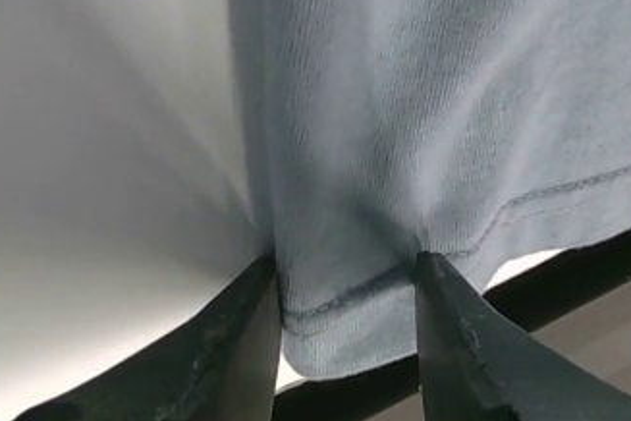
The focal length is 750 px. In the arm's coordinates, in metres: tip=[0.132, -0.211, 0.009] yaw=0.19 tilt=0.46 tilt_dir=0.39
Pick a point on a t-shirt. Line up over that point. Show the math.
T-shirt: pixel (537, 0)
Spot straight below the gripper: (325, 255)
Gap right in the picture ≈ 0.043 m
Gap up in the picture ≈ 0.046 m
Picture right, in the arm's axes = (cos(yaw), sin(yaw)) = (cos(0.19), sin(0.19)) = (0.982, 0.189)
Picture up, in the arm's axes = (-sin(yaw), cos(yaw)) = (-0.189, 0.982)
Move = gap right × picture right + gap up × picture up = 0.043 × (0.982, 0.189) + 0.046 × (-0.189, 0.982) = (0.034, 0.053) m
Goal = tip + move = (0.132, -0.211) + (0.034, 0.053) = (0.166, -0.158) m
Length of the move = √(0.034² + 0.053²) = 0.063 m
Lined up before moving (within 0.02 m)? 0.063 ≥ 0.02, so no
